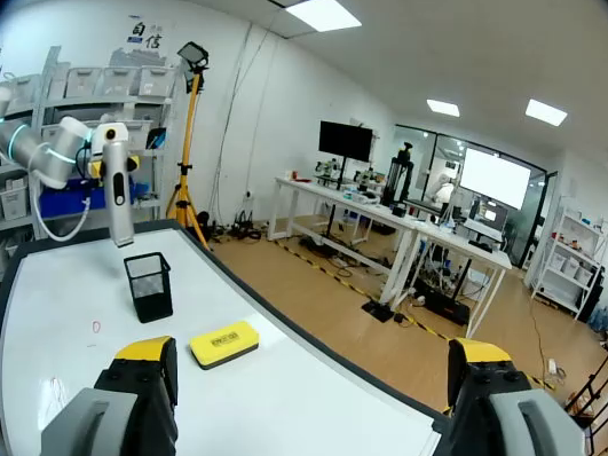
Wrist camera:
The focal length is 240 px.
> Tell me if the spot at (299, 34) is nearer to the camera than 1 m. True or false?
False.
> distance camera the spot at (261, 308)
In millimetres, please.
Depth: 461 mm.
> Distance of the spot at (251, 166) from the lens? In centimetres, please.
About 293.9 cm.
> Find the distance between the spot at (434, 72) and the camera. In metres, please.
Approximately 2.547 m.
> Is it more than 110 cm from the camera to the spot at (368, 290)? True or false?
True.
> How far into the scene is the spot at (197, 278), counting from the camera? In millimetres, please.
About 512 mm.
